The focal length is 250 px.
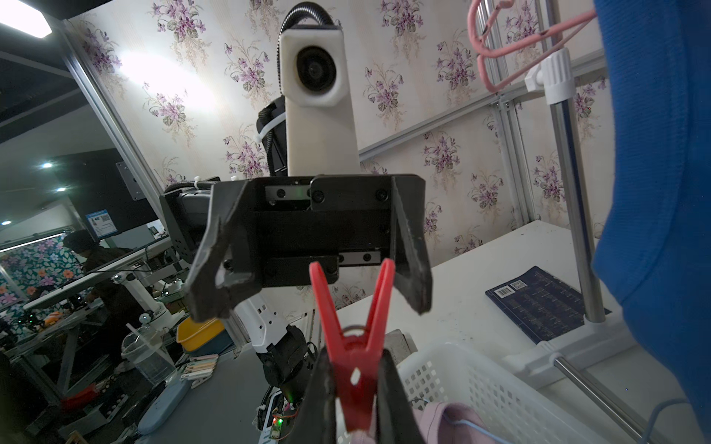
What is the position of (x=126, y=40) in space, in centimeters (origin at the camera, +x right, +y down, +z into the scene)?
(-58.7, -42.5, 62.9)

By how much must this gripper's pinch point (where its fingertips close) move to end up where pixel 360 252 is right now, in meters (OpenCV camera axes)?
(0.001, -0.029, 0.082)

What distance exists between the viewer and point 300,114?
0.158 meters

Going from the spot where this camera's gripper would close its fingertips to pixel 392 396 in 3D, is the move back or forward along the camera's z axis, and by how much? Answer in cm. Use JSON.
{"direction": "back", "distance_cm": 3.1}

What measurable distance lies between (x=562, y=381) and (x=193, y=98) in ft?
3.180

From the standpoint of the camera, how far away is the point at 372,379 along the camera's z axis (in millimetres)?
76

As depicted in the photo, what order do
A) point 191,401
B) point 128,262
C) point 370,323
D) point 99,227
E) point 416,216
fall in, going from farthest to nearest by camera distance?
point 128,262
point 99,227
point 191,401
point 416,216
point 370,323

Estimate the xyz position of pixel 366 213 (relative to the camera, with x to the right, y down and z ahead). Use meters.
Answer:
(0.006, -0.004, 0.168)

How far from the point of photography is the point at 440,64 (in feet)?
2.375

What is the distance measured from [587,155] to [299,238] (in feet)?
2.427

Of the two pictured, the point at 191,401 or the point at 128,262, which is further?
the point at 128,262

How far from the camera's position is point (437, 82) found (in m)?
0.735

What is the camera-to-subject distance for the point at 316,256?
0.559 feet

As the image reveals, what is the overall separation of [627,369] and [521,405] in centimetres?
20.2

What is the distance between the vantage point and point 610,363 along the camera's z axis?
1.193ft

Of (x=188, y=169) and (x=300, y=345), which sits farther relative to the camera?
(x=188, y=169)

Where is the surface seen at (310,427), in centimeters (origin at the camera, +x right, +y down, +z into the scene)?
(-1.1, 4.4, 5.7)

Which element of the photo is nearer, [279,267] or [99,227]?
[279,267]

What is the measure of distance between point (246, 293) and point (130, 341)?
3.222ft

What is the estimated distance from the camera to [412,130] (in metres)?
0.722

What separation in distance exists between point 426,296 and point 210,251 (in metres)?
0.088

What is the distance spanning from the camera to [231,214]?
12.1 cm

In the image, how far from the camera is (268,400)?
1.802 feet

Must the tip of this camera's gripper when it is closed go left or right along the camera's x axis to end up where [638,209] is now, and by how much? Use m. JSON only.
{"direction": "right", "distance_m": 0.141}

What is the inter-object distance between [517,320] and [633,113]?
470 millimetres

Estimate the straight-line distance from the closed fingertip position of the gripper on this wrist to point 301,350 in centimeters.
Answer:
47.8

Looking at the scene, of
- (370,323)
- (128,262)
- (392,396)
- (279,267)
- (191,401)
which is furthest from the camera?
(128,262)
